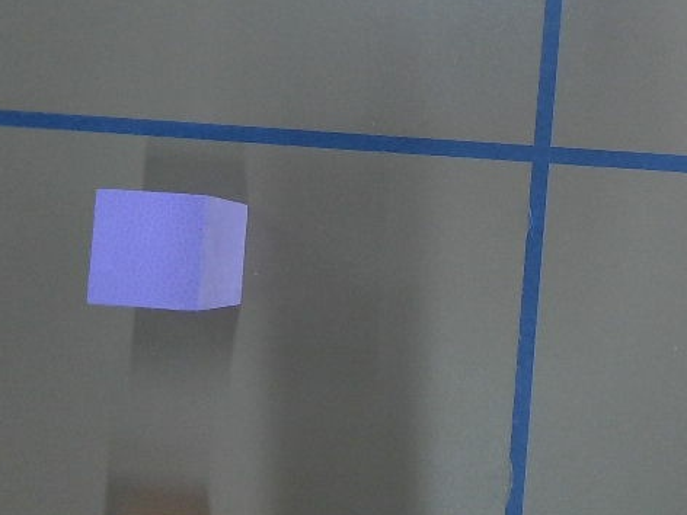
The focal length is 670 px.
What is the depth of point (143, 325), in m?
0.411
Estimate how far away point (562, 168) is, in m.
0.401
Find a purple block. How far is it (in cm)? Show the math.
Position in the image: (169, 249)
Edges: (92, 245), (242, 256)
Size in pixels = √((242 − 92)² + (256 − 245)²) = 150 px
Real size ≈ 7.9 cm
Distance from the camera = focal length × real size ÷ size in pixels = 670 × 7.9 ÷ 150 = 35.3 cm
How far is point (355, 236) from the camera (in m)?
0.406
